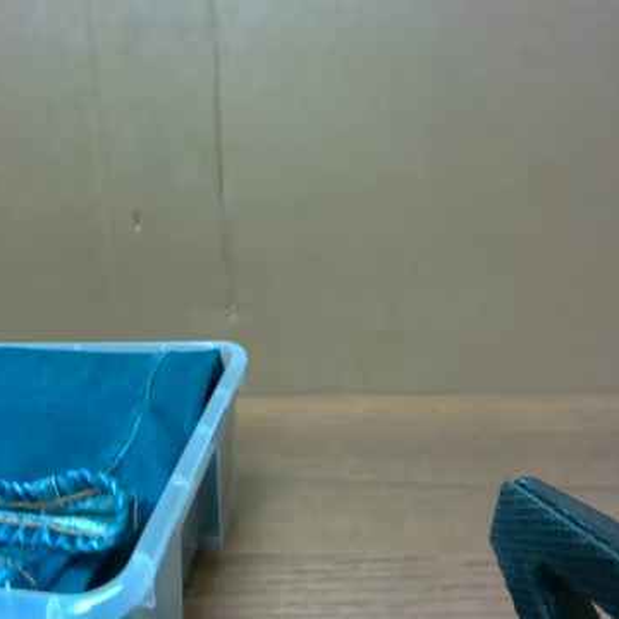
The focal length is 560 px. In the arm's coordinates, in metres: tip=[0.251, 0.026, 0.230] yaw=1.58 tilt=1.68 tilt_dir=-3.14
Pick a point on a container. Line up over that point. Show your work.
Container: at (141, 594)
Spot straight below the gripper: below the picture
Gap right in the picture ≈ -0.049 m
Gap up in the picture ≈ 0.098 m
Picture right, in the arm's axes = (cos(yaw), sin(yaw)) = (cos(1.58), sin(1.58)) = (-0.009, 1.000)
Picture up, in the arm's axes = (-sin(yaw), cos(yaw)) = (-1.000, -0.009)
Move = gap right · picture right + gap up · picture up = -0.049 · (-0.009, 1.000) + 0.098 · (-1.000, -0.009) = (-0.098, -0.050) m
New position = tip + move = (0.251, 0.026) + (-0.098, -0.050) = (0.153, -0.024) m
Length of the move = √((-0.098)² + (-0.050)²) = 0.110 m
Lined up to begin with (within 0.02 m)? 0.110 ≥ 0.02, so no
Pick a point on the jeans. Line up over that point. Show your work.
Jeans: at (61, 427)
Spot straight below the gripper: below the picture
Gap right in the picture ≈ -0.134 m
Gap up in the picture ≈ 0.258 m
Picture right, in the arm's axes = (cos(yaw), sin(yaw)) = (cos(1.58), sin(1.58)) = (-0.009, 1.000)
Picture up, in the arm's axes = (-sin(yaw), cos(yaw)) = (-1.000, -0.009)
Move = gap right · picture right + gap up · picture up = -0.134 · (-0.009, 1.000) + 0.258 · (-1.000, -0.009) = (-0.257, -0.136) m
New position = tip + move = (0.251, 0.026) + (-0.257, -0.136) = (-0.006, -0.110) m
Length of the move = √((-0.257)² + (-0.136)²) = 0.291 m
Lined up to begin with (within 0.02 m)? 0.291 ≥ 0.02, so no
